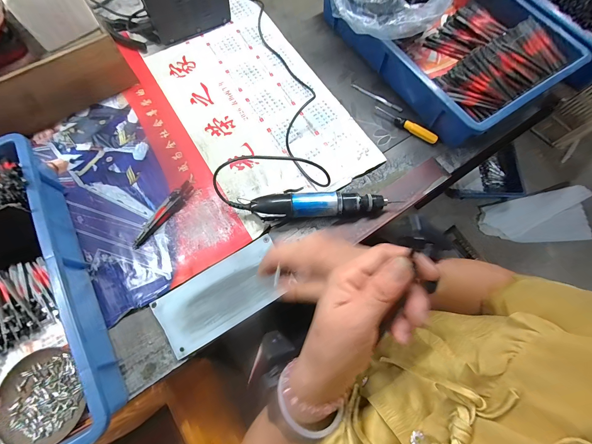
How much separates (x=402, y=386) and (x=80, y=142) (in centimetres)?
62.2

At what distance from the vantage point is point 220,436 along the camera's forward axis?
1.920ft

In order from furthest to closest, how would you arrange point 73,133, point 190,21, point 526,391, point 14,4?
1. point 190,21
2. point 73,133
3. point 14,4
4. point 526,391

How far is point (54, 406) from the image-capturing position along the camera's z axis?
34.9cm

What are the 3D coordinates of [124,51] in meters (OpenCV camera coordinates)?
(-0.352, -0.349, 0.545)

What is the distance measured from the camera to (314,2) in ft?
1.971

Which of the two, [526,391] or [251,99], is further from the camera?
[251,99]

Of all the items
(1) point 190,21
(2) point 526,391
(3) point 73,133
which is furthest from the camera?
(1) point 190,21

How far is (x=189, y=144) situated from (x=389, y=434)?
1.625 ft

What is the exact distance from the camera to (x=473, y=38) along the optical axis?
20.89 inches

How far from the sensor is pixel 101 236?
43.3 cm

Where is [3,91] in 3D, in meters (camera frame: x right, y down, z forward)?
(-0.460, -0.205, 0.419)

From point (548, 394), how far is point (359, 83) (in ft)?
1.758

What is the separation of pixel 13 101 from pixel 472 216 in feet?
4.661

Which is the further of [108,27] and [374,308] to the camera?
[108,27]

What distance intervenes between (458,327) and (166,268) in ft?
1.288

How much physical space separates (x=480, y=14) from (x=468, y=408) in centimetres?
70.4

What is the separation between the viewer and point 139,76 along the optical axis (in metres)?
0.532

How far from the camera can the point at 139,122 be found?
1.635 feet

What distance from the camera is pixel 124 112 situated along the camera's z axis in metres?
0.504

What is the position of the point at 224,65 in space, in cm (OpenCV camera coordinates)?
(-14.6, -32.1, 54.3)

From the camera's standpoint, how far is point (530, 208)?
1159mm
